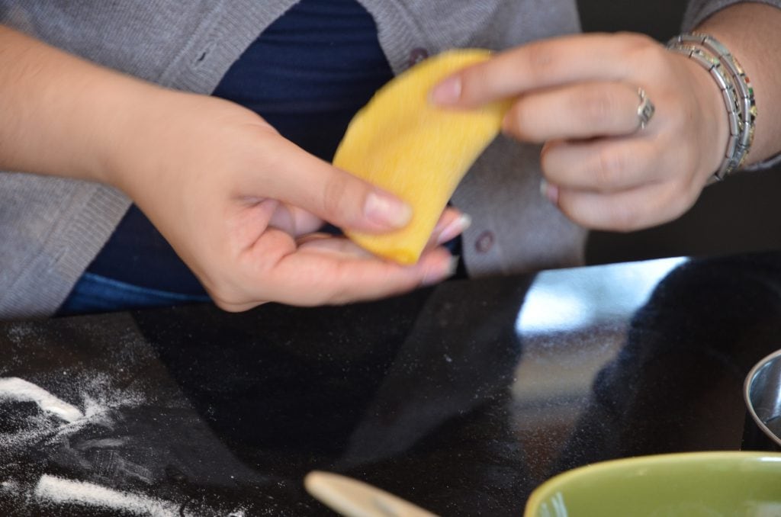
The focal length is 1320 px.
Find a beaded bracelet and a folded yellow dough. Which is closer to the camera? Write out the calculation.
Beaded bracelet: pixel (729, 94), depth ≈ 61.7 cm
Folded yellow dough: pixel (416, 149), depth ≈ 55.7 cm
Compare the depths: 55.7 < 61.7
Closer: folded yellow dough
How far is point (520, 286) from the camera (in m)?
0.652
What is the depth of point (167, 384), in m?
0.564
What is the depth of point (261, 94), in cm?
69.5
